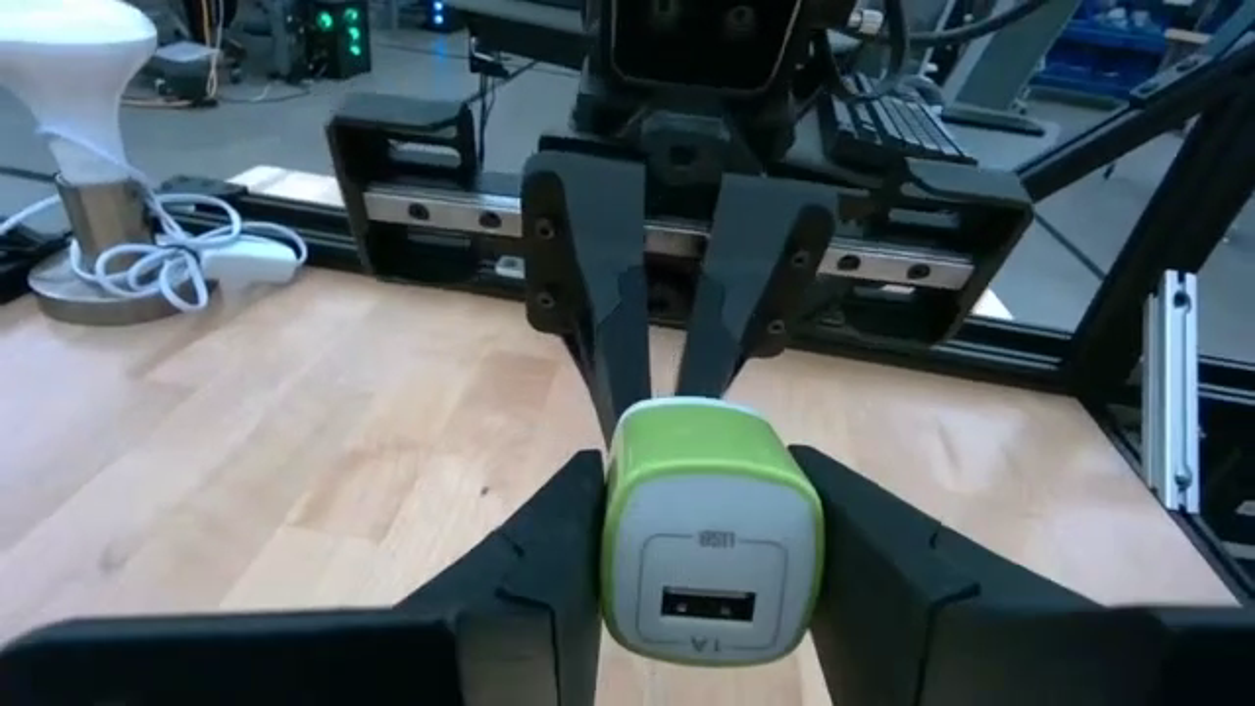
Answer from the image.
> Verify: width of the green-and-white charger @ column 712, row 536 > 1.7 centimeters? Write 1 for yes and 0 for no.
1
